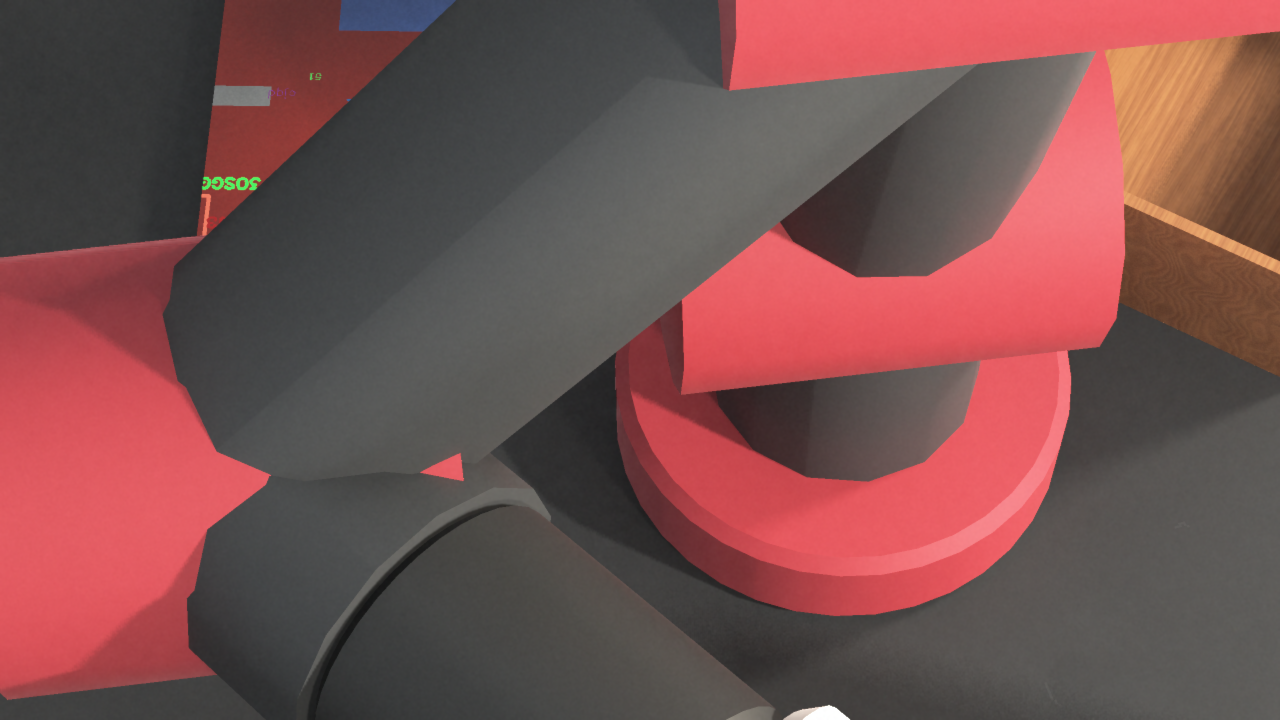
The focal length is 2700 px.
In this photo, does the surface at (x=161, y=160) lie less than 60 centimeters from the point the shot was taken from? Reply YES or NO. NO
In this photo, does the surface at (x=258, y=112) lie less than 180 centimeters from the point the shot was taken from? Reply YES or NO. YES
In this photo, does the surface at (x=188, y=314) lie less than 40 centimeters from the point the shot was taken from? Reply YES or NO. NO
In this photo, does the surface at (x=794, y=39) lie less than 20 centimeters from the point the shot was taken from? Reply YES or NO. NO
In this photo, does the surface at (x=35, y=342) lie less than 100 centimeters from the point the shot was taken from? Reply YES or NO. YES
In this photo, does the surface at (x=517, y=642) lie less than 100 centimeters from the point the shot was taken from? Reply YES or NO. YES
